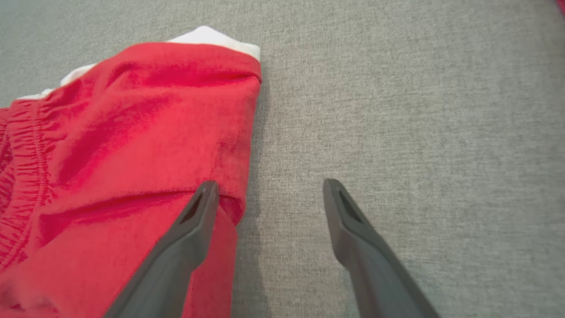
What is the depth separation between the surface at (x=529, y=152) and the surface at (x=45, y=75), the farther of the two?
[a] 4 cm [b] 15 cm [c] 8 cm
c
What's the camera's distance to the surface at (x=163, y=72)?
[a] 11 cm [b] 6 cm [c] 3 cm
a
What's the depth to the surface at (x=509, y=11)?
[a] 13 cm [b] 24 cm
a
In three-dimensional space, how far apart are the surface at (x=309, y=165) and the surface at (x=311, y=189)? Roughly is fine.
1 cm
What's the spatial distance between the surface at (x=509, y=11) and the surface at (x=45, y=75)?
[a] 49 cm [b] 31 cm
b
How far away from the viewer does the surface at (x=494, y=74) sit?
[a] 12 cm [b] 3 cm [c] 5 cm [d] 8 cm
a
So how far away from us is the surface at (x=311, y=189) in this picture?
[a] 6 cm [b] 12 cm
b
